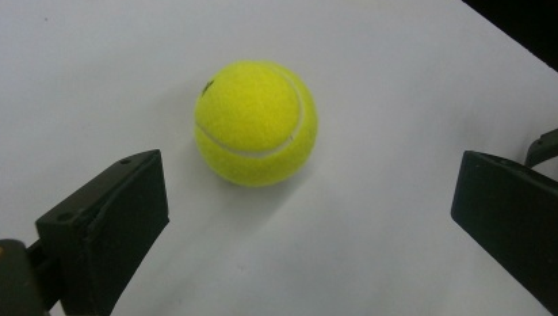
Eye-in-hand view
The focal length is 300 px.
> Range to the ball at (x=255, y=121), in millimeters? Leave out the unit.
128
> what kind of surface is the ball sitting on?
A plain white surface
> The spot at (x=251, y=102) from the ball at (x=255, y=121), distance, in millimeters? Leave out the unit.
9
> Is the spot at (x=398, y=58) farther from the camera than the spot at (x=251, y=102)? True or false?
true
> What's the front-to-back distance from the spot at (x=528, y=277) to the spot at (x=308, y=54), relative to the camera, in millimeters? Leave out the unit.
169
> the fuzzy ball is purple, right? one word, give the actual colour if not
Yellow
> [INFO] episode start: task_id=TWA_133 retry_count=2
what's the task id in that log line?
TWA_133
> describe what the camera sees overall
A yellow tennis ball with a pale curved seam rests on a plain white surface. Dark gripper jaws come in from the left and right edges, and the ball isn't being held. There's also something dark in the top right corner.
